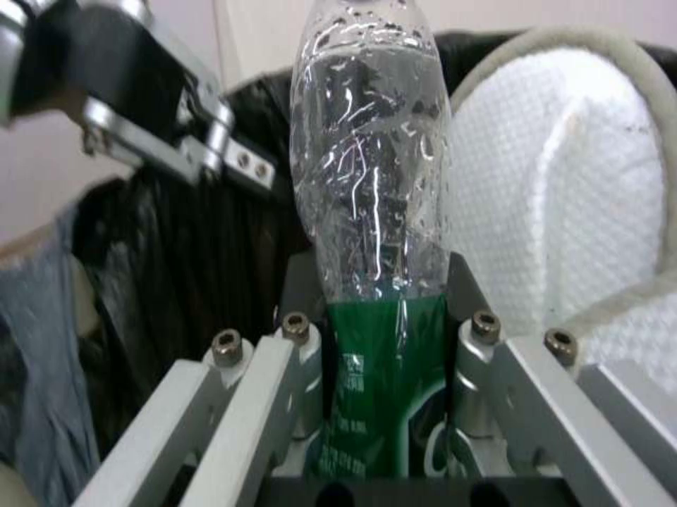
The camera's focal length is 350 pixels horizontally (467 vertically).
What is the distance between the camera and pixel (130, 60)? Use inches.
5
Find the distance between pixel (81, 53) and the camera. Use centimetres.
13
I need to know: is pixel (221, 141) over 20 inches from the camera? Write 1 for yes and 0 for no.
0
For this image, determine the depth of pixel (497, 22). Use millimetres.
489
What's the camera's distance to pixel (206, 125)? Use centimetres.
17
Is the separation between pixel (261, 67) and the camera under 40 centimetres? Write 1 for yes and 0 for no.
0
